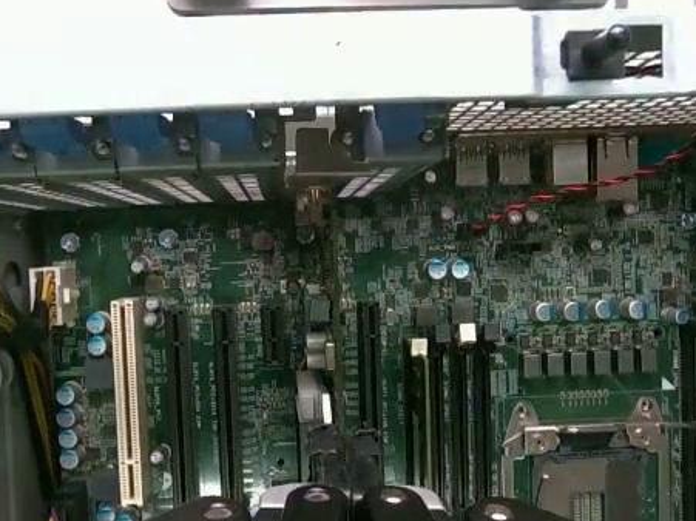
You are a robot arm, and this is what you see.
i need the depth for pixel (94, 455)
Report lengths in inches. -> Roughly 10.0 inches.
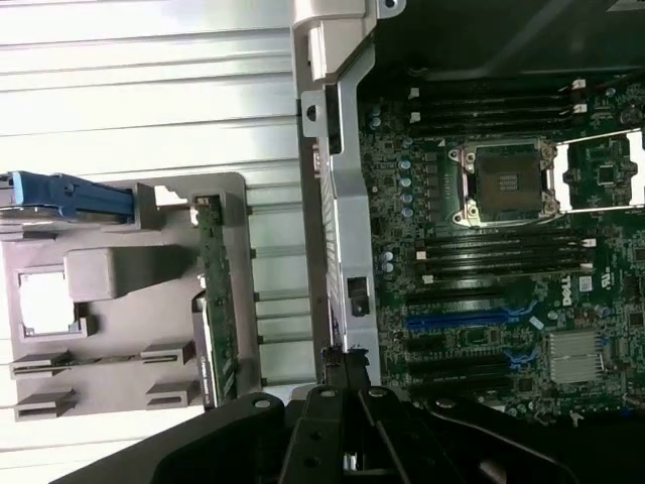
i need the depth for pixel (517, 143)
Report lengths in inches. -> Roughly 13.8 inches.
